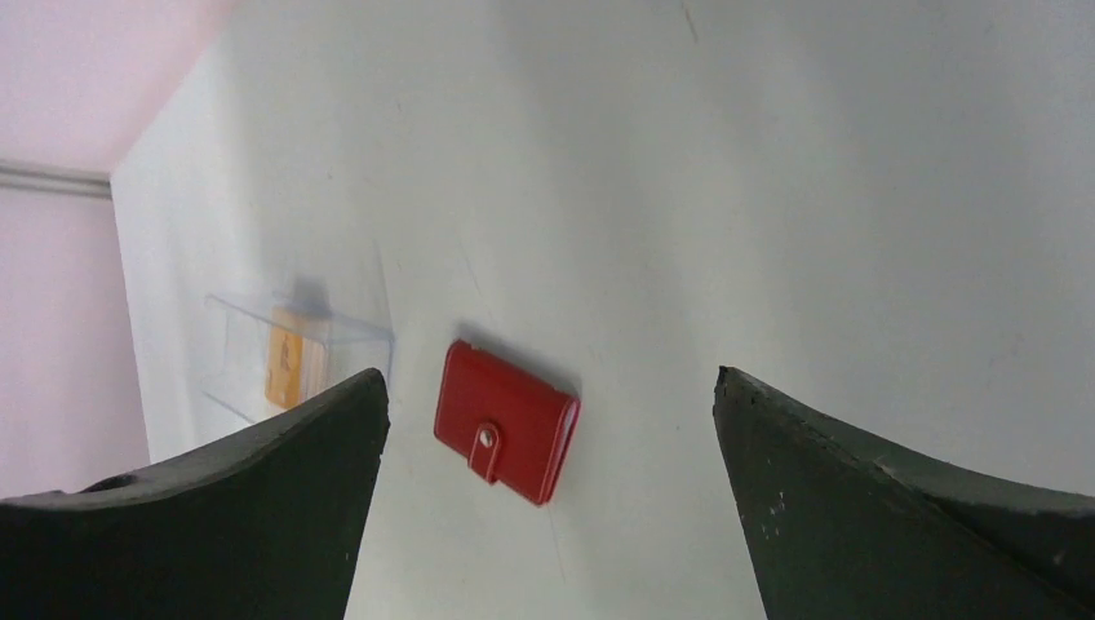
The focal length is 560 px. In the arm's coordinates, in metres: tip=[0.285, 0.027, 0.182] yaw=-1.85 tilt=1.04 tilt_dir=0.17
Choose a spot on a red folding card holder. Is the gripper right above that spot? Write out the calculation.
Red folding card holder: at (508, 419)
Spot straight below the gripper: (746, 348)
Error right in the picture ≈ -0.147 m
Error up in the picture ≈ -0.049 m
Picture right, in the arm's axes = (cos(yaw), sin(yaw)) = (cos(-1.85), sin(-1.85)) = (-0.276, -0.961)
Picture up, in the arm's axes = (-sin(yaw), cos(yaw)) = (0.961, -0.276)
Move = error right * picture right + error up * picture up = -0.147 * (-0.276, -0.961) + (-0.049) * (0.961, -0.276) = (-0.007, 0.155) m
New position = tip + move = (0.285, 0.027) + (-0.007, 0.155) = (0.278, 0.182) m
Distance to move = sqrt((-0.007)^2 + 0.155^2) = 0.155 m
Lined up (within 0.02 m)? 0.155 >= 0.02, so no
